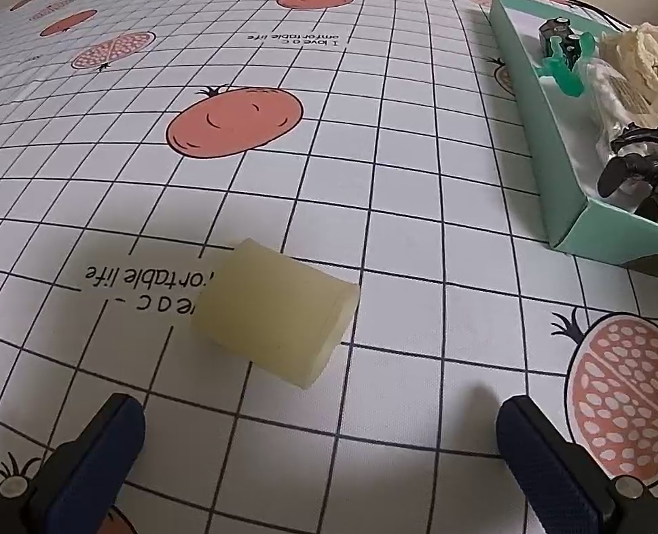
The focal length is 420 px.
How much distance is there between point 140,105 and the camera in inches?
7.62

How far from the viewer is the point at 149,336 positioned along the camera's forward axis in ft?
0.387

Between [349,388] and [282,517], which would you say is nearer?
[282,517]

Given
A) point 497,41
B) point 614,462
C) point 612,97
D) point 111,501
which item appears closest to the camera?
point 111,501

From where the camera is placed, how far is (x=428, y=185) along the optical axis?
16.0 centimetres

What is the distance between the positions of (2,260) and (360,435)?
0.500ft

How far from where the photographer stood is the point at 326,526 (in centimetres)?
8.9

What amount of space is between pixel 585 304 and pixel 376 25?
0.238 meters

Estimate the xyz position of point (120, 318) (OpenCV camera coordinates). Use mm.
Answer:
(-66, 16, 121)

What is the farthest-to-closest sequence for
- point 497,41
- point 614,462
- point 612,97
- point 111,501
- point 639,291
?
point 497,41 → point 612,97 → point 639,291 → point 614,462 → point 111,501

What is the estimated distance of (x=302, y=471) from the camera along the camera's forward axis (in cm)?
9.7

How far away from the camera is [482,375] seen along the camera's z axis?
0.113 m

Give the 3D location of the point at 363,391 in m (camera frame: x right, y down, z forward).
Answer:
(0.010, 0.034, 0.110)

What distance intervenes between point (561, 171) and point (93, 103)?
0.236m

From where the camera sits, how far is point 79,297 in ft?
0.409

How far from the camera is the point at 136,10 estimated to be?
30.0cm

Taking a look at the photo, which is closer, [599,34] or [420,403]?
[420,403]

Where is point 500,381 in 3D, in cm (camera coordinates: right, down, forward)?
(5.0, 3.3, 11.2)

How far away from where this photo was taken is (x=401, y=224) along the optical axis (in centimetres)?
14.6

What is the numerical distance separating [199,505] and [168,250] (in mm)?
85

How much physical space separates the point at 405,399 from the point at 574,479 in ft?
0.173

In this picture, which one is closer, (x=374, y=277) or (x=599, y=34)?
(x=374, y=277)

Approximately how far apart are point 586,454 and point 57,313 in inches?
6.26
